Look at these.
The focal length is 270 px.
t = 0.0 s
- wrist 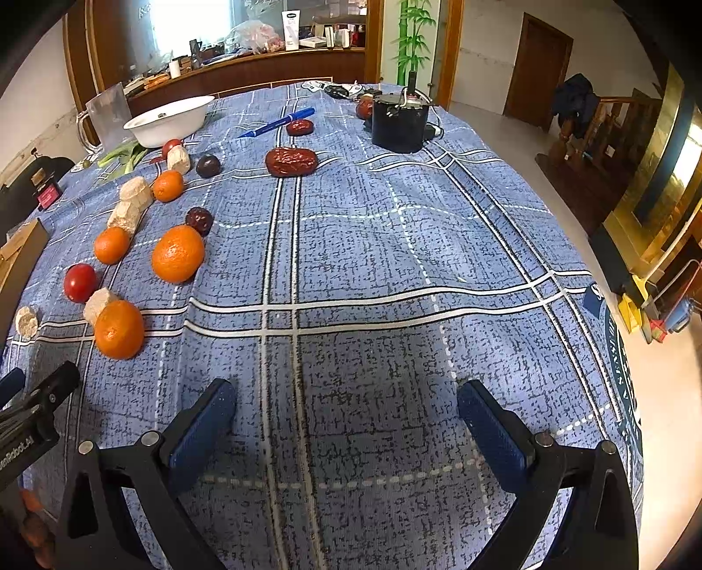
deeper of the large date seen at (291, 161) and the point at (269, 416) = large date seen at (291, 161)
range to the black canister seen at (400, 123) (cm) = 21.2
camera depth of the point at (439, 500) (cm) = 8.3
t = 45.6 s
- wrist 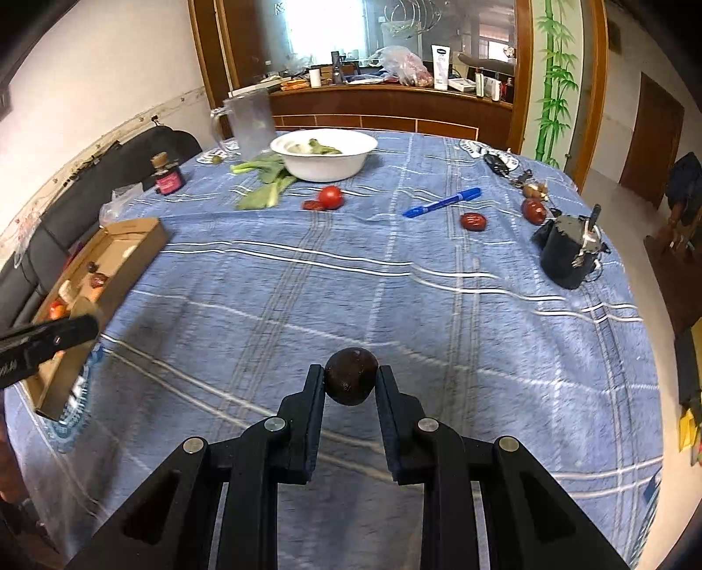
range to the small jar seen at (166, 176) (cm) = 40.8
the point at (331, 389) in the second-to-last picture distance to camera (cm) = 11.3
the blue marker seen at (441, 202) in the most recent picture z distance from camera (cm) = 29.8
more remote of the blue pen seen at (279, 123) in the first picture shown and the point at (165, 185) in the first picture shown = blue pen seen at (279, 123) in the first picture shown
